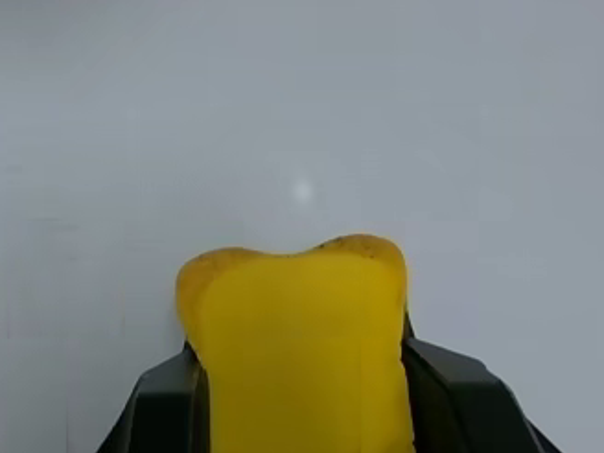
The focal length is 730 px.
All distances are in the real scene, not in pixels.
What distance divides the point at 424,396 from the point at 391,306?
13mm

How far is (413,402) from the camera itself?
91mm

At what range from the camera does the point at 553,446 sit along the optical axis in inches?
3.02

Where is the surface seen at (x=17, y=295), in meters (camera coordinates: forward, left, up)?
(0.115, 0.047, -0.011)

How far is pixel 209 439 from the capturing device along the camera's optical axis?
0.083 meters

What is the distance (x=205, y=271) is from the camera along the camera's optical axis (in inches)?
3.87

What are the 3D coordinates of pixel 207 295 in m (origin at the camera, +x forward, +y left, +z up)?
(0.095, 0.013, -0.009)

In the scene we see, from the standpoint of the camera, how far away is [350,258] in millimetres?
99

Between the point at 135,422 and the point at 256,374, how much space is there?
0.058ft

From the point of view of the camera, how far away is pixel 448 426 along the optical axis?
0.079m

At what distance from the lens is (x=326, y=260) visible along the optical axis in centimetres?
9.8

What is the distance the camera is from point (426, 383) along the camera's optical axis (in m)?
0.088

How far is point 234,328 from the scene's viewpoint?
0.304 ft

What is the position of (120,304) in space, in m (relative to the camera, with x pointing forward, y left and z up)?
(0.116, 0.029, -0.013)
